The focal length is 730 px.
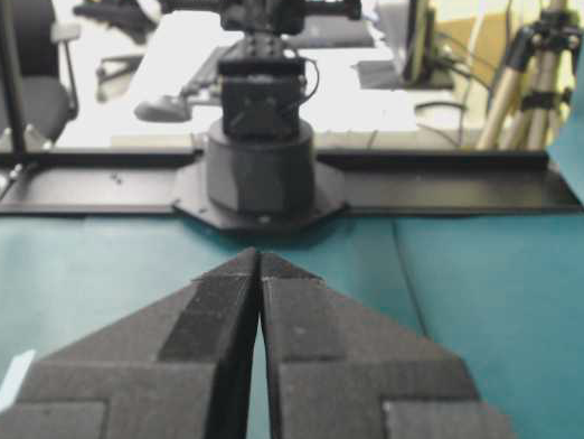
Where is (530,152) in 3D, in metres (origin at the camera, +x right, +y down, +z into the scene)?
(0.307, -0.085, 0.950)

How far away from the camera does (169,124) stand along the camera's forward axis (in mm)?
1092

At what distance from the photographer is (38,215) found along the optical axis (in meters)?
0.79

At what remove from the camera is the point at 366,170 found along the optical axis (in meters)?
0.92

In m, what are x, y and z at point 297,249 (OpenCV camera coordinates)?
(0.005, 0.030, 0.746)

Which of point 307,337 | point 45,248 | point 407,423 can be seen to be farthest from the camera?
point 45,248

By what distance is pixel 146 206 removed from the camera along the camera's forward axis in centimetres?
80.9

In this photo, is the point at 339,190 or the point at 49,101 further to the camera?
the point at 49,101

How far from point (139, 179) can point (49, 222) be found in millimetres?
132

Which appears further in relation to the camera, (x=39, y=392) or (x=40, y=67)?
(x=40, y=67)

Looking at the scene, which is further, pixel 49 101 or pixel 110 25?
pixel 110 25

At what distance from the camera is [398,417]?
78 mm

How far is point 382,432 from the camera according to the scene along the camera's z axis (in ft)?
0.25

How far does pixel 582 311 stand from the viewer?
0.68 metres

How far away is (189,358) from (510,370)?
548mm

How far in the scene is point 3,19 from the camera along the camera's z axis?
824 millimetres

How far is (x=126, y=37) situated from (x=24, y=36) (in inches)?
68.88

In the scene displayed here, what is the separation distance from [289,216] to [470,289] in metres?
0.20

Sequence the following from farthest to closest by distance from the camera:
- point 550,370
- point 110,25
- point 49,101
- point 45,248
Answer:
point 110,25 → point 49,101 → point 45,248 → point 550,370

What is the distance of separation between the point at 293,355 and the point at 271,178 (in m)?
0.64

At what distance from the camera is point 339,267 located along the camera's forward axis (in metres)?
0.72

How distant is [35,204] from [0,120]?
90.8 cm

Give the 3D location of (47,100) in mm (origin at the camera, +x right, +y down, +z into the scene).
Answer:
(-544, -265, 1612)
